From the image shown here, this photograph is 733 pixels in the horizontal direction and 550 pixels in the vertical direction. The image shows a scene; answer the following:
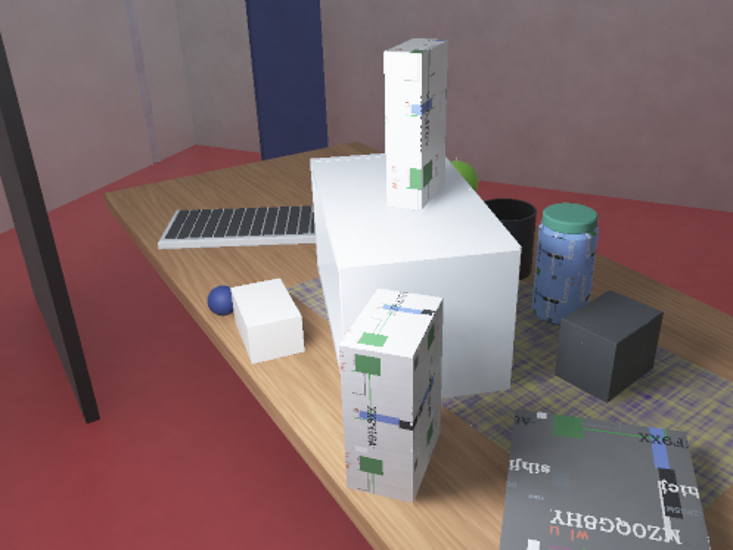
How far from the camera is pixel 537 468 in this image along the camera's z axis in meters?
0.612

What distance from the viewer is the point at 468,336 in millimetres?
713

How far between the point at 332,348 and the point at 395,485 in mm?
253

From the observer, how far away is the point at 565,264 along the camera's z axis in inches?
32.17

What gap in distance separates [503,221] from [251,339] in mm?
372

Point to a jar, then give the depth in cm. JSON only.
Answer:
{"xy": [564, 260], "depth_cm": 81.5}

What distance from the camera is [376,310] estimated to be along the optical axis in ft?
1.991

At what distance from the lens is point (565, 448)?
632 millimetres

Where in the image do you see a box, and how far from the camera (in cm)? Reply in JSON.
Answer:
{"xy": [267, 320], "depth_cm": 79.9}

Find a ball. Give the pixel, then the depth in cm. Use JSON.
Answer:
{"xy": [220, 301], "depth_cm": 88.8}

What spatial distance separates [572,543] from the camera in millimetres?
539

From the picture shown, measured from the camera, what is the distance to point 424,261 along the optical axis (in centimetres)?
66.3

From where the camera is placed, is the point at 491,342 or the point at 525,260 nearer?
the point at 491,342

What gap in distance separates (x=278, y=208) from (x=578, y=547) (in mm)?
799

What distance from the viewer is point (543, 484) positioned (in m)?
0.595

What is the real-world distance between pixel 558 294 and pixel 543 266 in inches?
1.53

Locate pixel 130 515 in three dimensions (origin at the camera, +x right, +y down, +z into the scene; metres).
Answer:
(-0.544, 0.556, 1.630)

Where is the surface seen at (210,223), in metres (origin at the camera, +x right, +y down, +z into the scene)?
(-0.256, -0.085, 1.141)
